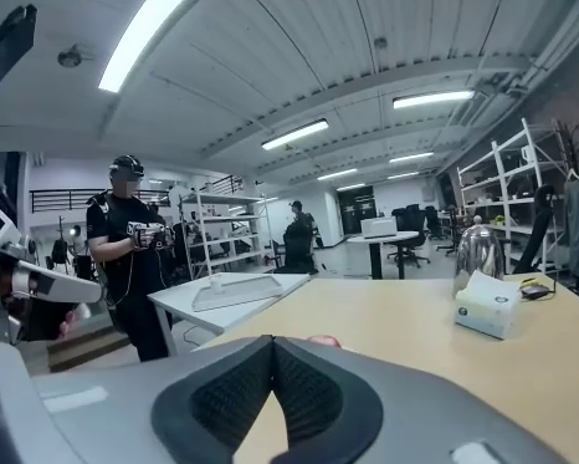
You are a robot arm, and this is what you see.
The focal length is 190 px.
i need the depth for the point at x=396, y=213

3.93 metres

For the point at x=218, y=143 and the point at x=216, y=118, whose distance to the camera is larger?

the point at x=218, y=143

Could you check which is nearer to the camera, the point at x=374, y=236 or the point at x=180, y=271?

the point at x=374, y=236

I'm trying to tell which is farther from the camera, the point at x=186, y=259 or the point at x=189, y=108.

the point at x=186, y=259

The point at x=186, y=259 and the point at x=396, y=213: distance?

4.50 metres

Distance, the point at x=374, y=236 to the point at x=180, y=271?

3.54 metres

